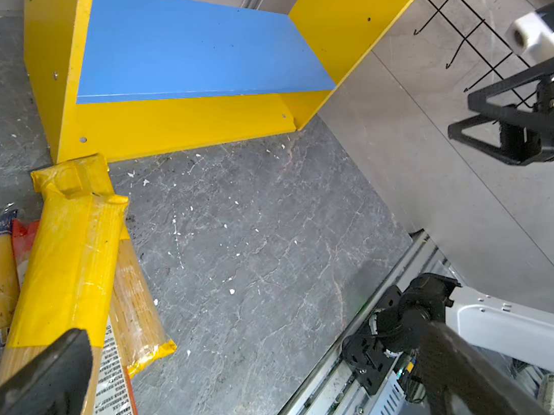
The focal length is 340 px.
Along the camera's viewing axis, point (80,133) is forty-eight centimetres out.
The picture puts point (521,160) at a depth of forty centimetres.
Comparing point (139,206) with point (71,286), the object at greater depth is point (139,206).
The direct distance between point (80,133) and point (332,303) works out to forty-eight centimetres.
